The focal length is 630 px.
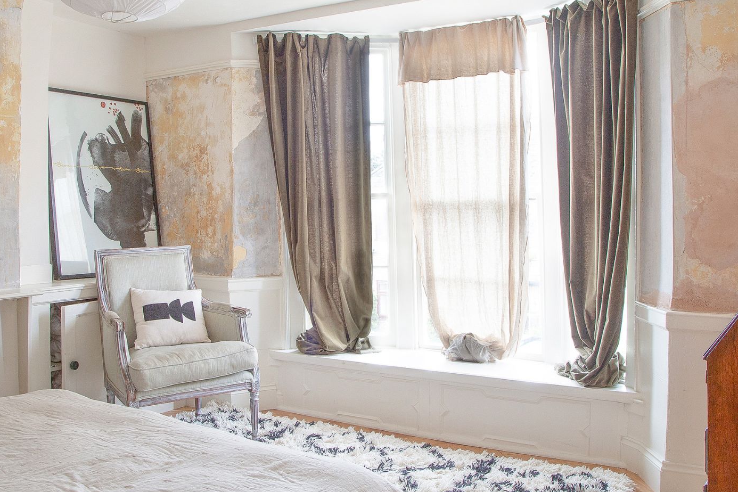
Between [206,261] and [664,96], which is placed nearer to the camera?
[664,96]

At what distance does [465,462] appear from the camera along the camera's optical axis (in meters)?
3.24

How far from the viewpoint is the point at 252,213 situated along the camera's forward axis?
4.16 metres

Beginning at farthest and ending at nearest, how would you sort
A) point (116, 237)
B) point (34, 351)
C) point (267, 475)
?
1. point (116, 237)
2. point (34, 351)
3. point (267, 475)

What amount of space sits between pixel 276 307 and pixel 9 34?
227cm

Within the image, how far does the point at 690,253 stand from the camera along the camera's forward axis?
9.60 ft

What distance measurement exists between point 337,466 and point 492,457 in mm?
1881

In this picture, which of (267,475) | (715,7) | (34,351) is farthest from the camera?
(34,351)

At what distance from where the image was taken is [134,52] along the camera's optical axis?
4356 mm

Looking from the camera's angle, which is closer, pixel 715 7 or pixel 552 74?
pixel 715 7

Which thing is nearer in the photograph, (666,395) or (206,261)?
(666,395)

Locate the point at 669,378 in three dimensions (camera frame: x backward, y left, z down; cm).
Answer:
(-295, -136, 60)

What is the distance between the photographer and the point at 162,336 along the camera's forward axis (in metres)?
3.56

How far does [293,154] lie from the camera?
13.5ft

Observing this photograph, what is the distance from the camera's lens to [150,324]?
3.58 meters

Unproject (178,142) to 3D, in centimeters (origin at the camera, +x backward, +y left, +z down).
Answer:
(-427, 131, -71)

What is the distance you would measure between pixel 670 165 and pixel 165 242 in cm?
317

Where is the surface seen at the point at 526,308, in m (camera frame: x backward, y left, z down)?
(-3.87, -0.94, 0.37)

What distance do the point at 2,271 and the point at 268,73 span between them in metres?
2.00

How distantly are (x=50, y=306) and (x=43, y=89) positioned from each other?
126cm

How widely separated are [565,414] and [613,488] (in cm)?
49

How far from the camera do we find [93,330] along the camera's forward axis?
149 inches

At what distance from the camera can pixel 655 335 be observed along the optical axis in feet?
10.2
